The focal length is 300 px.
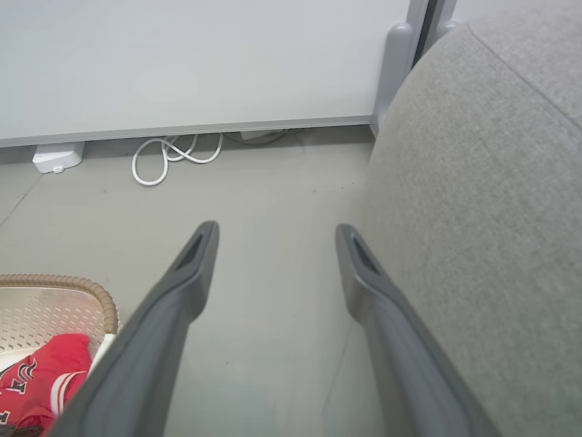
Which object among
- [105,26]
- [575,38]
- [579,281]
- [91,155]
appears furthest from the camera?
[91,155]

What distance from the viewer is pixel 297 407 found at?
34.2 centimetres

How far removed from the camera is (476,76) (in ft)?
0.566

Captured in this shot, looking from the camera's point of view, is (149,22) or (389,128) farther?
(149,22)

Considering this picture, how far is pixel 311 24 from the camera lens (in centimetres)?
46.0

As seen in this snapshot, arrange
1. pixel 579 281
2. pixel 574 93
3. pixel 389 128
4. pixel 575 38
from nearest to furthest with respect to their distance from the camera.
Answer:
pixel 579 281, pixel 574 93, pixel 575 38, pixel 389 128

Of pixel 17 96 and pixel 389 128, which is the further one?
pixel 17 96

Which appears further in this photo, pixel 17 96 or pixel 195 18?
pixel 17 96

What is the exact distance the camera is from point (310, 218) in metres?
0.526

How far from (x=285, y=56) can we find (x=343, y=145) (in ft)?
0.769

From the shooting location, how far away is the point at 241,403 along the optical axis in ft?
1.132

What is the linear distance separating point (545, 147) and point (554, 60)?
0.188ft

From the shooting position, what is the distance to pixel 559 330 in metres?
0.099

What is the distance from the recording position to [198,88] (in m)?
0.529

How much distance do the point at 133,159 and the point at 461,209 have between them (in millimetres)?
671

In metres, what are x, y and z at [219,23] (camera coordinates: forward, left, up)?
(0.451, 0.112, 0.304)

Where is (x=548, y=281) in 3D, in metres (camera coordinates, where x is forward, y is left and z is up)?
(0.107, -0.093, -0.023)

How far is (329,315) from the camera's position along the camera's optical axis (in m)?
0.413

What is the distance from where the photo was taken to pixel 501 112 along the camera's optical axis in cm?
14.8

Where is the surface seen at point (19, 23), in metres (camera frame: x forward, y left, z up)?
(0.426, 0.430, 0.309)

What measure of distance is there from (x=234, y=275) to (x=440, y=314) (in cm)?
34.2

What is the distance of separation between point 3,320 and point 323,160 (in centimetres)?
56.0

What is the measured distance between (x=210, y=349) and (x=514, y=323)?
0.357 metres
